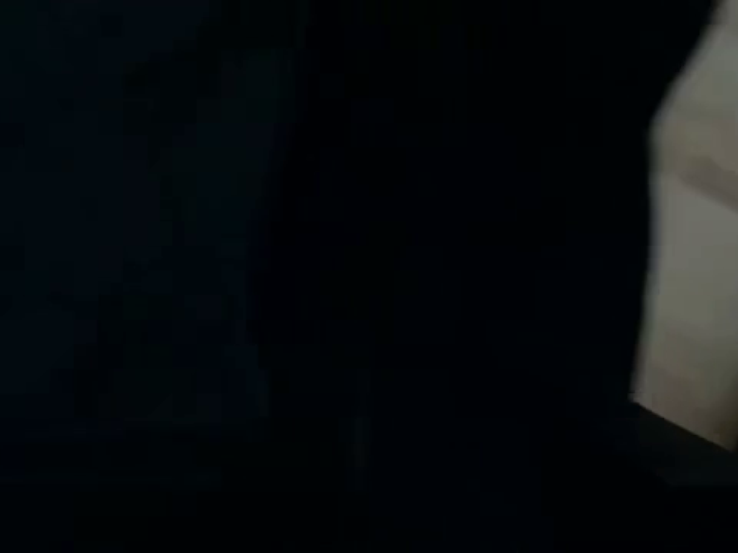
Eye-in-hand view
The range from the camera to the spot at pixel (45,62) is 0.205 m.
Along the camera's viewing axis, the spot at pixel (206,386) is 0.207 m out.
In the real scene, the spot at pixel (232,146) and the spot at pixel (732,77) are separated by 0.198 m, point to point.
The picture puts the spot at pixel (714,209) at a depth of 0.182 m.
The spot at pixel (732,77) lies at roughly 0.180 m from the camera.
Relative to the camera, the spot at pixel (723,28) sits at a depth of 0.181 m.
